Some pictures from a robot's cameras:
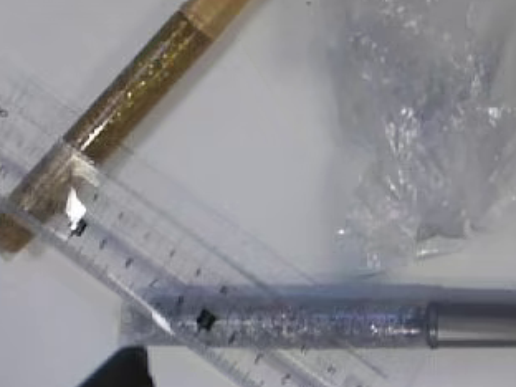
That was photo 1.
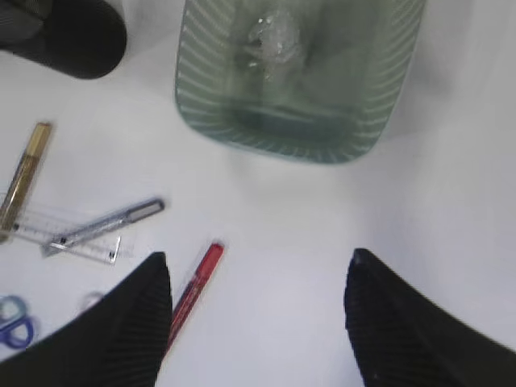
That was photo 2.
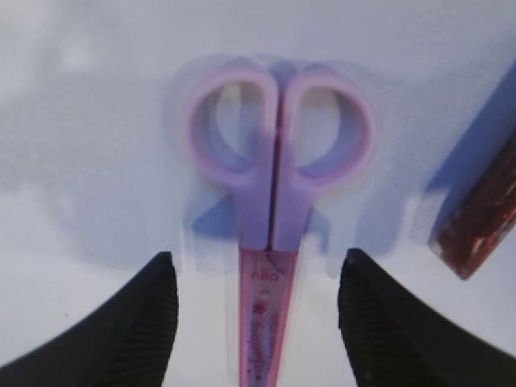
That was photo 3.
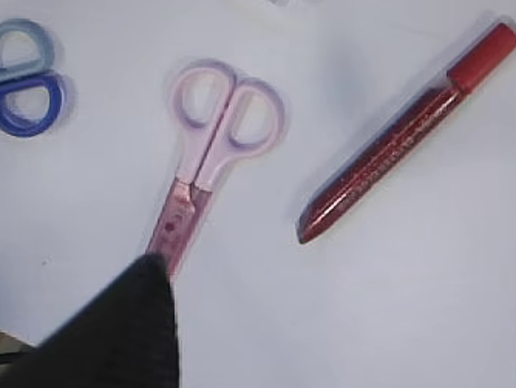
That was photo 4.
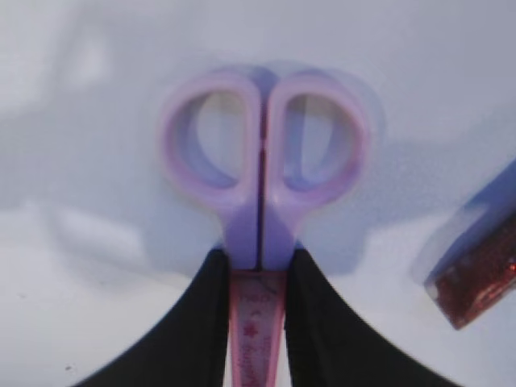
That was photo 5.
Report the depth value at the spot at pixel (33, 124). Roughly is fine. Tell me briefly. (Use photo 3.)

113 mm or so.

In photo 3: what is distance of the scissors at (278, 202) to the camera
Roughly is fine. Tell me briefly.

About 115 mm.

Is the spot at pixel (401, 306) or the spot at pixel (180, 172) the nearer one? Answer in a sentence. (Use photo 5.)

The spot at pixel (180, 172) is closer.

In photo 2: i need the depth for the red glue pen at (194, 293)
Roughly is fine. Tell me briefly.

361 mm from the camera.

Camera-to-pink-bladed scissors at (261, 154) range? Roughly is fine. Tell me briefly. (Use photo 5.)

99 mm, roughly.

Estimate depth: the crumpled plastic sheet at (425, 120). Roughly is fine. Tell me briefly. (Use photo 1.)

Somewhere near 243 mm.

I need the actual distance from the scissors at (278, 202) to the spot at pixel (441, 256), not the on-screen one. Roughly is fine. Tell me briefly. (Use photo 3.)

Around 52 mm.

